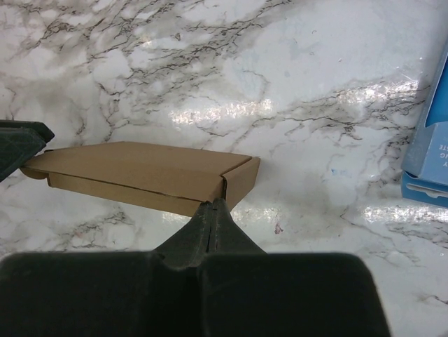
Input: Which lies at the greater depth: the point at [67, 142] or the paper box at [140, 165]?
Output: The point at [67, 142].
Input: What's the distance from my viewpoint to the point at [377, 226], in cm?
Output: 20.2 cm.
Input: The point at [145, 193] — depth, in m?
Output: 0.155 m.
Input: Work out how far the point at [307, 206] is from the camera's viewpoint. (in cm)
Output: 21.7 cm.
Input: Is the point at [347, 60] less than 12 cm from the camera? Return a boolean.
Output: False
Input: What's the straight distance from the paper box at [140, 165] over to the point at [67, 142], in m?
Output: 0.160 m.
